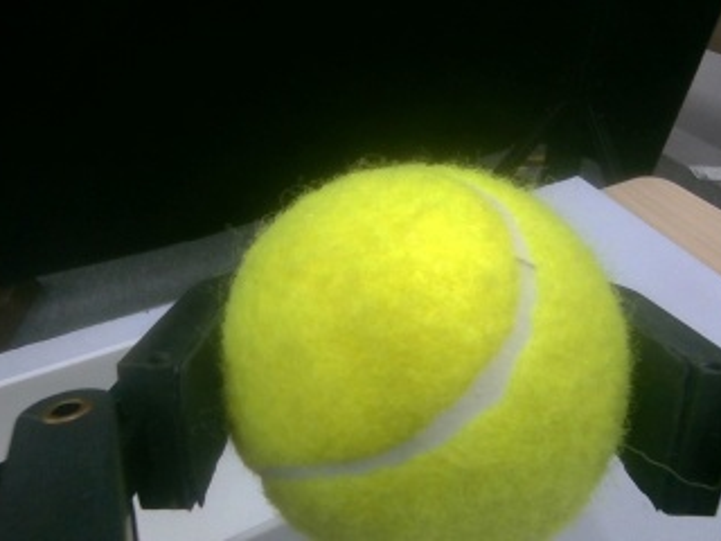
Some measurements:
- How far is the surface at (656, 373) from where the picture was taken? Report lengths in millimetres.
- Roughly 75 millimetres from the viewpoint.
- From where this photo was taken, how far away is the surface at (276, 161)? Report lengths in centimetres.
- The surface at (276, 161) sits about 115.2 centimetres away.
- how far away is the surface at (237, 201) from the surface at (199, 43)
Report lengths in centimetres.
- Straight line: 38.5 centimetres.
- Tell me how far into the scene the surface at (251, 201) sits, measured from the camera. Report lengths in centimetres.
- 121.4 centimetres, roughly.
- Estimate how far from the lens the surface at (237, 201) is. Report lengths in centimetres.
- Roughly 120.0 centimetres.
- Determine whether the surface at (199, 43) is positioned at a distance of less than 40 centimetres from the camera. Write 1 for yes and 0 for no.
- 0
